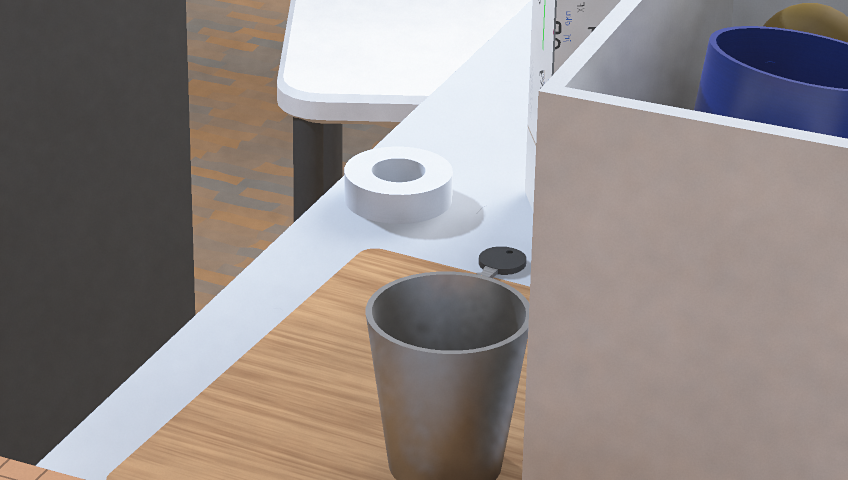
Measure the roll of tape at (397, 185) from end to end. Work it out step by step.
Actual size: about 6.3 cm
Edges: (344, 185), (451, 185)
Apparent size = 451 - 344 = 107 px
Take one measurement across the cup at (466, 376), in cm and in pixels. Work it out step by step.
Actual size: about 6.8 cm
Edges: (375, 376), (519, 376)
Apparent size = 519 - 375 = 144 px
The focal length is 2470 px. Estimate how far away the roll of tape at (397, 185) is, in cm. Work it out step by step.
Distance = focal length * actual size / apparent size = 2470 * 6.3 / 107 = 145.4 cm
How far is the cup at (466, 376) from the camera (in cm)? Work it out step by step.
Distance = focal length * actual size / apparent size = 2470 * 6.8 / 144 = 116.6 cm
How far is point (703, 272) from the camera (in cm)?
108.5
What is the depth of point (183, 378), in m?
1.28
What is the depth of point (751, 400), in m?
1.10
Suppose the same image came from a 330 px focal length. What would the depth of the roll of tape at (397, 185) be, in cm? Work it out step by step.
Distance = focal length * actual size / apparent size = 330 * 6.3 / 107 = 19.4 cm
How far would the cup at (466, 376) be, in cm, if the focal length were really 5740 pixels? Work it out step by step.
Distance = focal length * actual size / apparent size = 5740 * 6.8 / 144 = 271.1 cm
